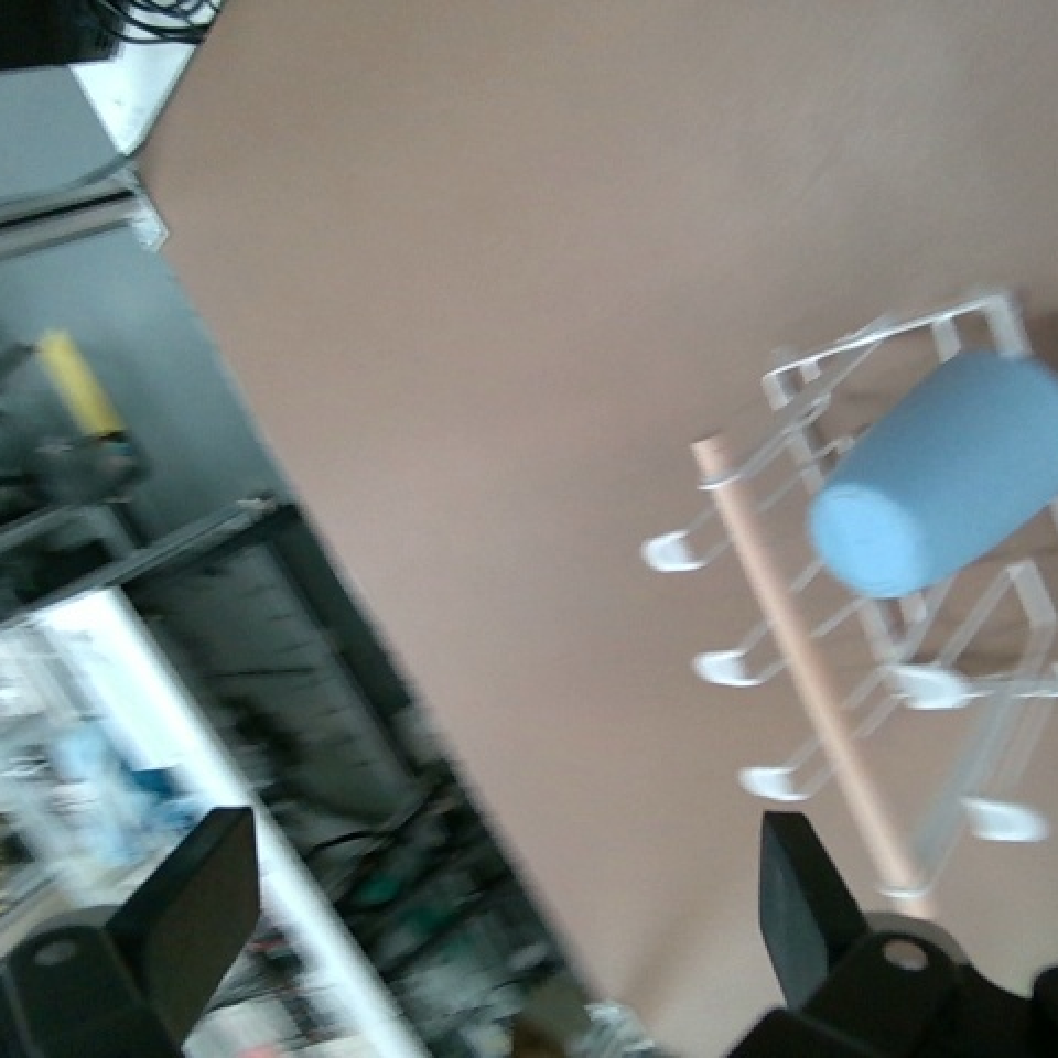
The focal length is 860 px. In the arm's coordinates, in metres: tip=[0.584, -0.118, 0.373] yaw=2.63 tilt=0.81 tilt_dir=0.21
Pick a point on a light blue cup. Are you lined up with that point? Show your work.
Light blue cup: at (948, 474)
Where the gripper would land if lowered straight down: (988, 354)
Offset right in the image ≈ 0.012 m (measured in the arm's xy plane; from this camera angle, the point appears left of the landing spot)
Offset up in the image ≈ -0.019 m
Image right, in the arm's axes = (cos(yaw), sin(yaw)) = (cos(2.63), sin(2.63)) = (-0.872, 0.490)
Image up, in the arm's axes = (-sin(yaw), cos(yaw)) = (-0.490, -0.872)
Move = offset right × image right + offset up × image up = 0.012 × (-0.872, 0.490) + (-0.019) × (-0.490, -0.872) = (-0.001, 0.022) m
Target = tip + move = (0.584, -0.118) + (-0.001, 0.022) = (0.583, -0.096) m
Distance to move = √((-0.001)² + 0.022²) = 0.022 m
Lined up (within 0.02 m)? 0.022 ≥ 0.02, so no
